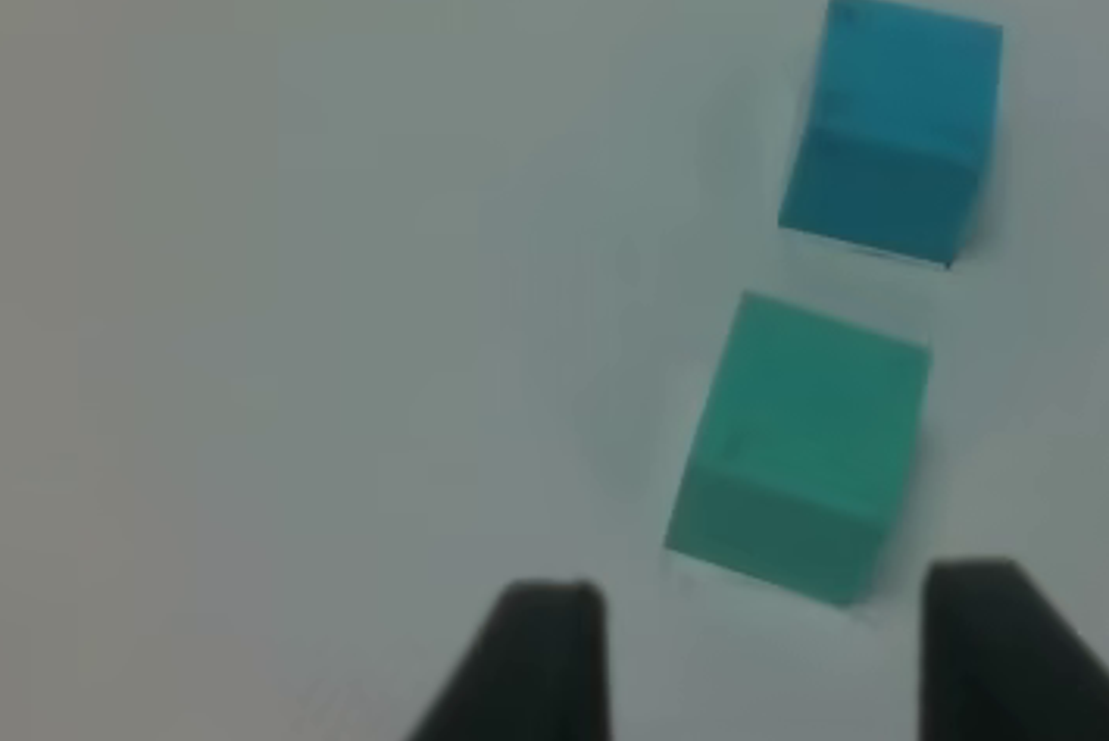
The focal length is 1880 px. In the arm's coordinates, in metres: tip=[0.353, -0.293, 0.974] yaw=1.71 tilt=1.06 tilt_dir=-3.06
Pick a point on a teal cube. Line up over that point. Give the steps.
Teal cube: pixel (801, 442)
Where the gripper would land: below the image
Offset right in the image ≈ 0.040 m
Offset up in the image ≈ 0.135 m
Image right, in the arm's axes = (cos(yaw), sin(yaw)) = (cos(1.71), sin(1.71)) = (-0.139, 0.990)
Image up, in the arm's axes = (-sin(yaw), cos(yaw)) = (-0.990, -0.139)
Move = offset right × image right + offset up × image up = 0.040 × (-0.139, 0.990) + 0.135 × (-0.990, -0.139) = (-0.139, 0.021) m
Target = tip + move = (0.353, -0.293) + (-0.139, 0.021) = (0.214, -0.272) m
Length of the move = √((-0.139)² + 0.021²) = 0.141 m
Lined up already (within 0.02 m)? 0.141 ≥ 0.02, so no
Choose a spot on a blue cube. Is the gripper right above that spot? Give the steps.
Blue cube: pixel (901, 114)
Where the gripper would land: below the image
Offset right in the image ≈ 0.066 m
Offset up in the image ≈ 0.216 m
Image right, in the arm's axes = (cos(yaw), sin(yaw)) = (cos(1.71), sin(1.71)) = (-0.139, 0.990)
Image up, in the arm's axes = (-sin(yaw), cos(yaw)) = (-0.990, -0.139)
Move = offset right × image right + offset up × image up = 0.066 × (-0.139, 0.990) + 0.216 × (-0.990, -0.139) = (-0.223, 0.035) m
Target = tip + move = (0.353, -0.293) + (-0.223, 0.035) = (0.130, -0.258) m
Length of the move = √((-0.223)² + 0.035²) = 0.226 m
Lined up (within 0.02 m)? 0.226 ≥ 0.02, so no
